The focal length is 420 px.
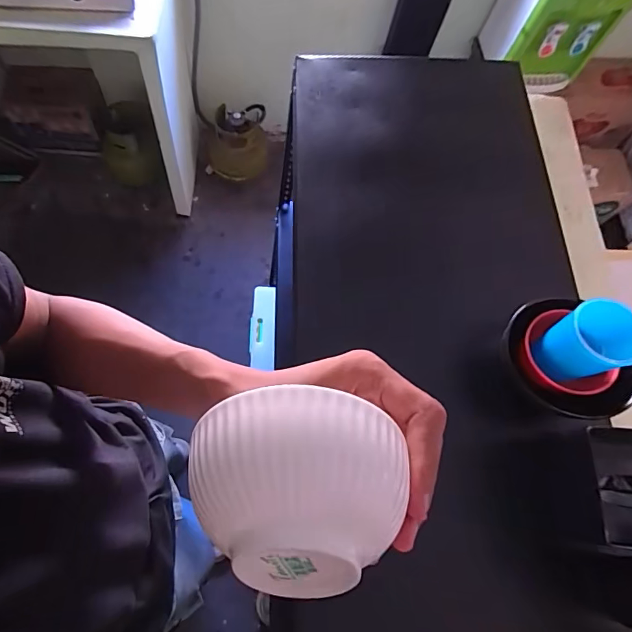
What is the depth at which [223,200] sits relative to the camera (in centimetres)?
185.6

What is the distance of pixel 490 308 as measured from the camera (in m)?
0.86

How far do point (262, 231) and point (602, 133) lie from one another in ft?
4.46

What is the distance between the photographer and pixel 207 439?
19.7 cm

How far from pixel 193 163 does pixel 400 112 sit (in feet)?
4.69

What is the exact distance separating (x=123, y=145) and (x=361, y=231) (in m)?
1.31

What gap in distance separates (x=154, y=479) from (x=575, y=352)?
1.688 ft

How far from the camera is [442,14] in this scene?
1.56 meters

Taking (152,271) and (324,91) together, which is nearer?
(324,91)

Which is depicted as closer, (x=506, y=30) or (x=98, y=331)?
(x=98, y=331)

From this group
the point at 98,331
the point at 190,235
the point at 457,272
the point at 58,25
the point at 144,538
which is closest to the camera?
the point at 98,331

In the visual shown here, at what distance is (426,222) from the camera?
2.606 ft

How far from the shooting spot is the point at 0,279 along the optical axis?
28.2 cm

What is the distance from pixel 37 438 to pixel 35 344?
11.3cm

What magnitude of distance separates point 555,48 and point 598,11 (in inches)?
4.82

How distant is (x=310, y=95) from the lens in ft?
2.47

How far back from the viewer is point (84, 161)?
1858 mm

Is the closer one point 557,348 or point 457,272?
point 557,348

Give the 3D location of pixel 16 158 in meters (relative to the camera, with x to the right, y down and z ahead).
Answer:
(-1.390, -0.729, 1.791)

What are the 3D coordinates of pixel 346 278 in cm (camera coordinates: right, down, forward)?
(4.9, -7.2, 86.8)

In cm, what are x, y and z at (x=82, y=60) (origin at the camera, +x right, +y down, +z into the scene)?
(-96.2, -104.0, 163.4)

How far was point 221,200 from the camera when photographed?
185.8cm

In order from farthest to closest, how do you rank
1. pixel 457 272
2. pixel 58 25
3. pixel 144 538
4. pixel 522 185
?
1. pixel 58 25
2. pixel 457 272
3. pixel 522 185
4. pixel 144 538
